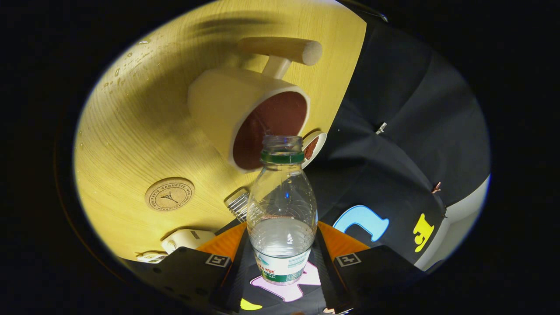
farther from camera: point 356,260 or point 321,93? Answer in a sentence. The farther one is point 321,93.
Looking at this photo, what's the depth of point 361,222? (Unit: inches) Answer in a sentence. Its depth is about 21.9 in.
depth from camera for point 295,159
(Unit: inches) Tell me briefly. Maybe 3.8 in.
